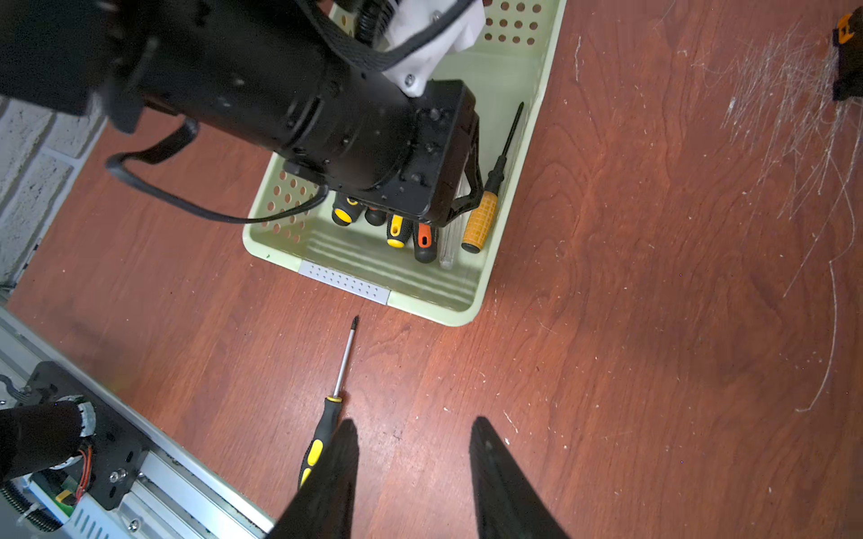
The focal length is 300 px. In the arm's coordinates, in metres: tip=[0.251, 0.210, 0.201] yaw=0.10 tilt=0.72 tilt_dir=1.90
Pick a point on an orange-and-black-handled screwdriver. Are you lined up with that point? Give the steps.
Orange-and-black-handled screwdriver: at (481, 221)
Where the gripper would land if lowered vertically: (463, 377)
Offset right in the image: about 0.021 m
Offset up in the image: about 0.127 m
Image right, in the arm's axes = (cos(yaw), sin(yaw)) = (cos(0.10), sin(0.10)) = (0.995, 0.100)
Image up, in the arm's axes = (-sin(yaw), cos(yaw)) = (-0.100, 0.995)
Move = offset right * image right + offset up * image up = 0.021 * (0.995, 0.100) + 0.127 * (-0.100, 0.995) = (0.008, 0.128) m
Goal = tip + move = (0.251, 0.210) + (0.008, 0.128) = (0.259, 0.338) m
Distance to move = sqrt(0.008^2 + 0.128^2) = 0.128 m
Lined up (within 0.02 m)? 0.128 >= 0.02, so no
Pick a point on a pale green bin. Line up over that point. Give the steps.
Pale green bin: at (346, 257)
Where the gripper would land if lowered vertically: (463, 377)
Offset right in the image: about -0.122 m
Offset up in the image: about 0.113 m
Image right, in the arm's axes = (cos(yaw), sin(yaw)) = (cos(0.10), sin(0.10)) = (0.995, 0.100)
Image up, in the arm's axes = (-sin(yaw), cos(yaw)) = (-0.100, 0.995)
Move = offset right * image right + offset up * image up = -0.122 * (0.995, 0.100) + 0.113 * (-0.100, 0.995) = (-0.133, 0.100) m
Goal = tip + move = (0.251, 0.210) + (-0.133, 0.100) = (0.118, 0.310) m
Distance to move = sqrt((-0.133)^2 + 0.100^2) = 0.166 m
Lined up already (within 0.02 m)? 0.166 >= 0.02, so no
